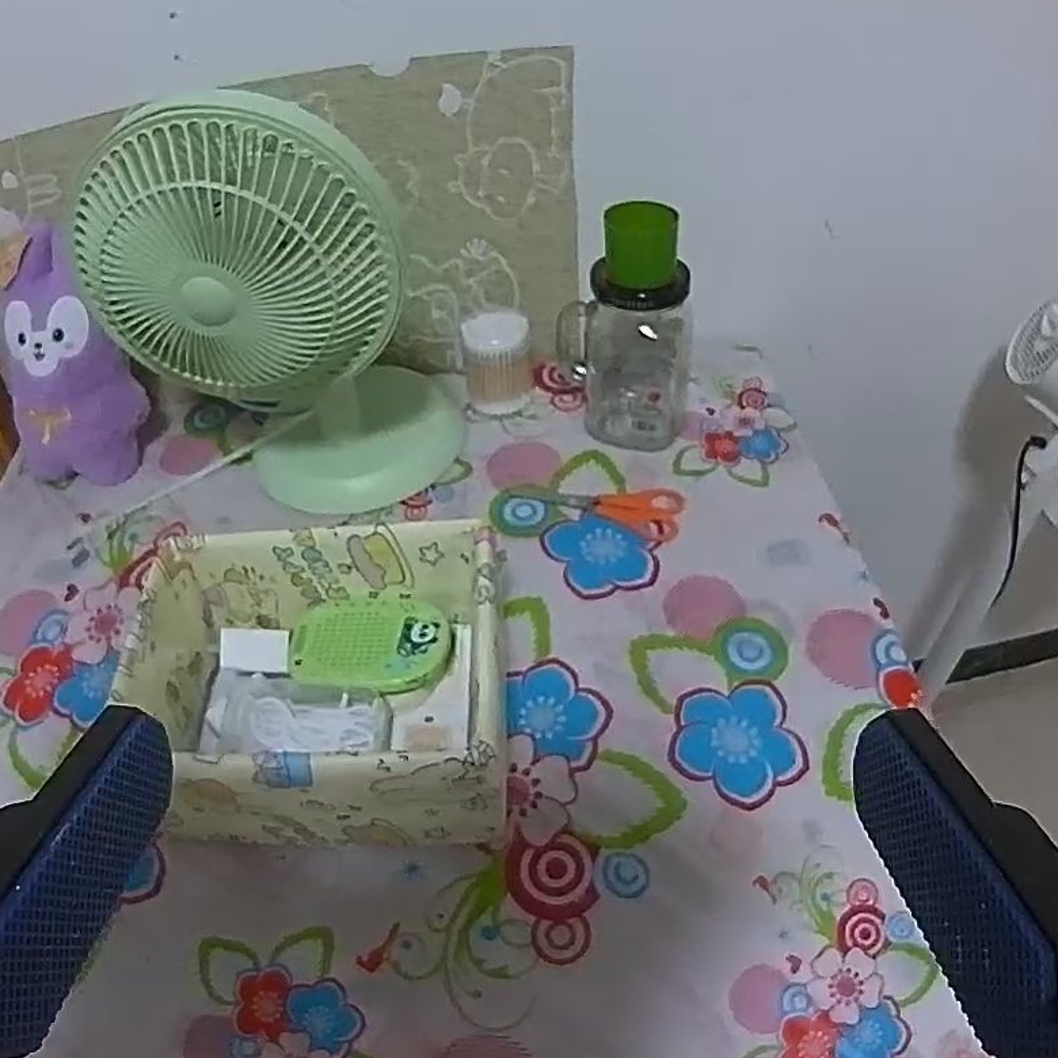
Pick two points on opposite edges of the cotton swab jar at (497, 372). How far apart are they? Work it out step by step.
Physical size: about 8.6 cm
Opposite edges: (494, 310), (499, 413)
Apparent size = sqrt((499 - 494)^2 + (413 - 310)^2) = 103 px
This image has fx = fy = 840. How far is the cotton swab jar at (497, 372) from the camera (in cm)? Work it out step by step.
Distance from the camera = focal length * physical size / apparent size = 840 * 8.6 / 103 = 70.1 cm
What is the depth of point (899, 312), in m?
0.760
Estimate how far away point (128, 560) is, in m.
0.602
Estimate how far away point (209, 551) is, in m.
0.472
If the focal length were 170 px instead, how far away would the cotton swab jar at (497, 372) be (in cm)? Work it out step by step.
Distance from the camera = focal length * physical size / apparent size = 170 * 8.6 / 103 = 14.2 cm
